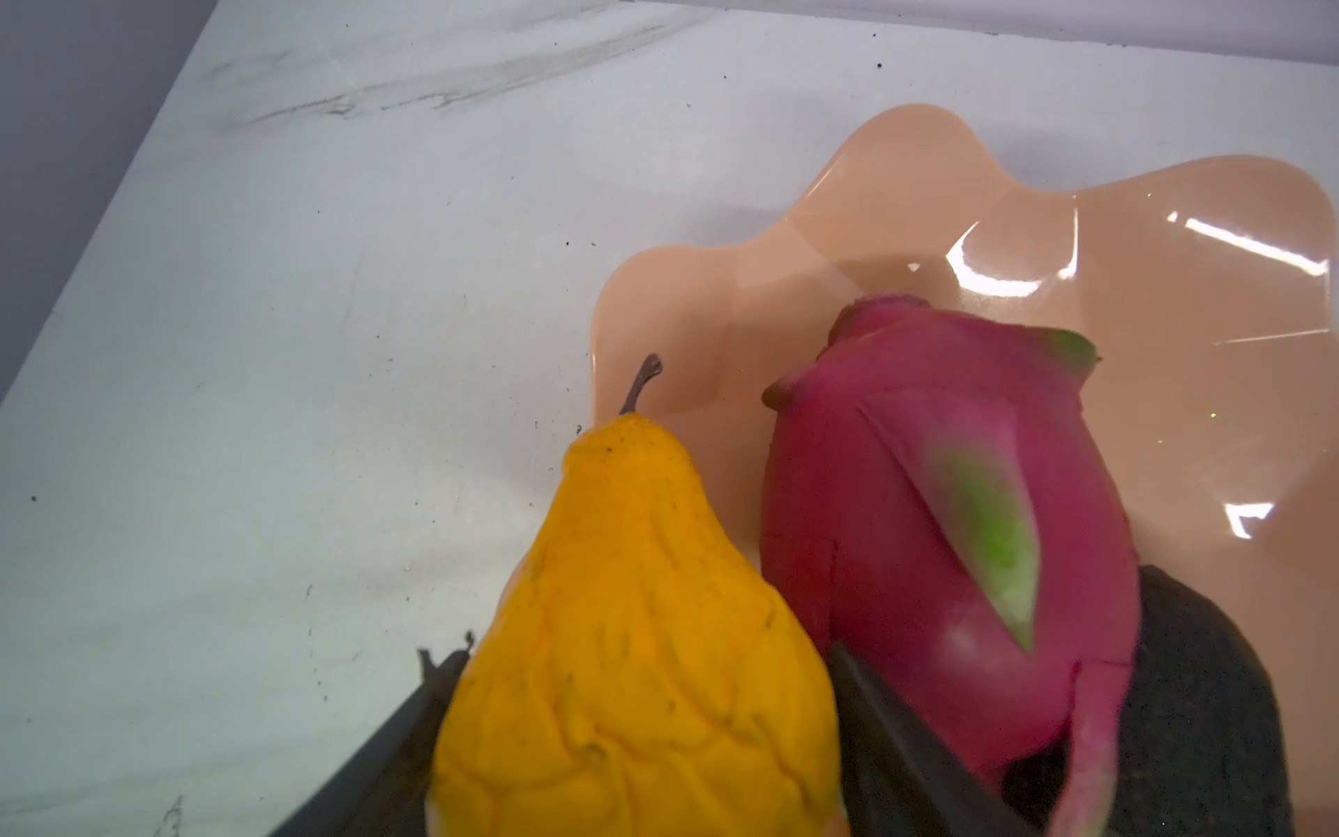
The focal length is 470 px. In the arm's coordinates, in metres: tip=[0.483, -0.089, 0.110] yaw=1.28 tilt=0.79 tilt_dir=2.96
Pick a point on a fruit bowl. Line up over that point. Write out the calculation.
Fruit bowl: pixel (1178, 263)
Going straight down, the gripper lands at: (654, 685)
Gap right in the picture ≈ 0.153 m
Gap up in the picture ≈ 0.100 m
Picture right, in the arm's axes = (cos(yaw), sin(yaw)) = (cos(1.28), sin(1.28)) = (0.287, 0.958)
Picture up, in the arm's axes = (-sin(yaw), cos(yaw)) = (-0.958, 0.287)
Move = gap right · picture right + gap up · picture up = 0.153 · (0.287, 0.958) + 0.100 · (-0.958, 0.287) = (-0.052, 0.175) m
Goal = tip + move = (0.483, -0.089) + (-0.052, 0.175) = (0.431, 0.086) m
Length of the move = √((-0.052)² + 0.175²) = 0.183 m
Lined up already (within 0.02 m)? 0.183 ≥ 0.02, so no
